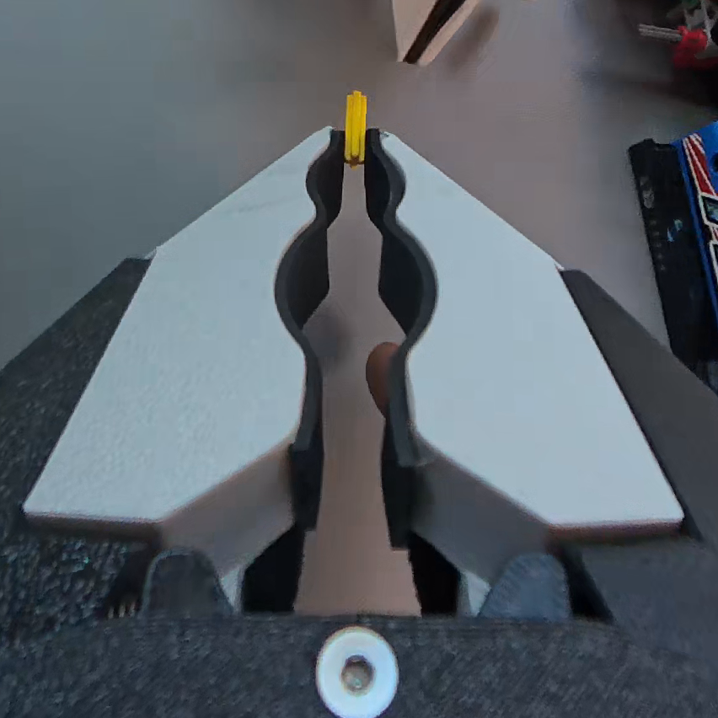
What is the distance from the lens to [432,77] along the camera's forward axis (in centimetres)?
17.5

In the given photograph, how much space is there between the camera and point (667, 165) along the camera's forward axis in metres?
0.190

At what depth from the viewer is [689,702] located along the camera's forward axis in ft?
0.181

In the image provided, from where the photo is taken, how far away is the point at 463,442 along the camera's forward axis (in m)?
0.075

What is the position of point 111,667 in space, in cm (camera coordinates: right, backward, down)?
(-1.8, -5.7, 2.1)

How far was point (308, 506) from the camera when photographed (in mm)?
83

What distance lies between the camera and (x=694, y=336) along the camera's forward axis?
0.190m

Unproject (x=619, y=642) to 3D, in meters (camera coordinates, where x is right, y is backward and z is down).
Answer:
(0.020, -0.058, 0.020)

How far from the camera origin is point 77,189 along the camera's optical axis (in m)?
0.144

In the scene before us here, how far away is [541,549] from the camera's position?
2.73 inches

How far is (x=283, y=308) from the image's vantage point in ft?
0.296

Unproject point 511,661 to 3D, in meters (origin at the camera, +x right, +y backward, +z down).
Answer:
(0.011, -0.057, 0.021)
